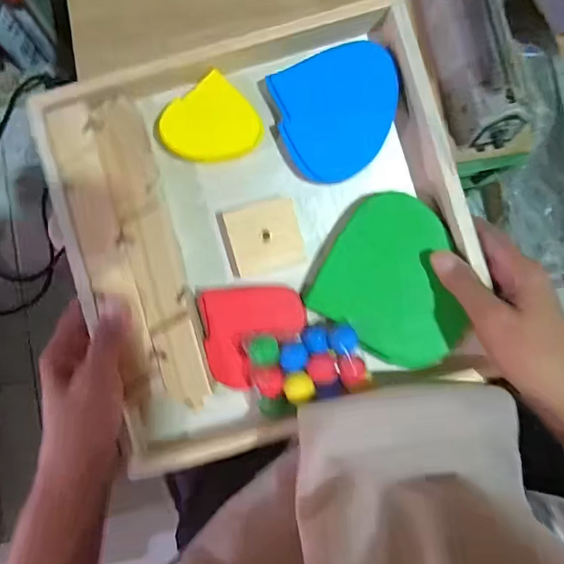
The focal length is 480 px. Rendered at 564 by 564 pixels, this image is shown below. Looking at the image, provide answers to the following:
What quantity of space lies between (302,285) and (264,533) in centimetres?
16.2

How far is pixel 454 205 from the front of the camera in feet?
1.068

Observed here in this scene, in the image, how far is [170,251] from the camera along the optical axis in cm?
34.0

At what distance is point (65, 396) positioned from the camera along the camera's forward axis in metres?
0.301

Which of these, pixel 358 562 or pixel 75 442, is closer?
pixel 358 562

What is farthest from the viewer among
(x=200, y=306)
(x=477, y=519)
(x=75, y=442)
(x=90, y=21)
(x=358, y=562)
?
(x=90, y=21)

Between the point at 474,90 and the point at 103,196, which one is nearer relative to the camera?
the point at 103,196

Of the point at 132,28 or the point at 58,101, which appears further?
the point at 132,28

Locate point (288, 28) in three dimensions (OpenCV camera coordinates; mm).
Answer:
(5, -182, 345)

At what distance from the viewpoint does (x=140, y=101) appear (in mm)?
350

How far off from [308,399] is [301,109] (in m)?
0.202

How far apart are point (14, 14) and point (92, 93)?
70.5cm

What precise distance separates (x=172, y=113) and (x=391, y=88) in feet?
0.512

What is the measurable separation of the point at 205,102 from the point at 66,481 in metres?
0.268

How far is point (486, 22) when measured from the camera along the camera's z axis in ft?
1.967

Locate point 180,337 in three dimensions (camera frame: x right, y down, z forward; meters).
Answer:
(-0.069, 0.037, 0.327)

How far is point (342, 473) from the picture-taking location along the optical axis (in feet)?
0.900

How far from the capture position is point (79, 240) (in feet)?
1.073

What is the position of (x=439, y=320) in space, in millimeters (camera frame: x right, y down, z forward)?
(110, 26, 337)

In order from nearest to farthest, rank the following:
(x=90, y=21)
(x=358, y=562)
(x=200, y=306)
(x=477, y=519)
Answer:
(x=358, y=562)
(x=477, y=519)
(x=200, y=306)
(x=90, y=21)

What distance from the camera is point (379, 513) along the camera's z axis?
24.9cm

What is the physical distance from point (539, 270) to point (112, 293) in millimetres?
277

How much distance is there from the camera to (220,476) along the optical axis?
0.406 m
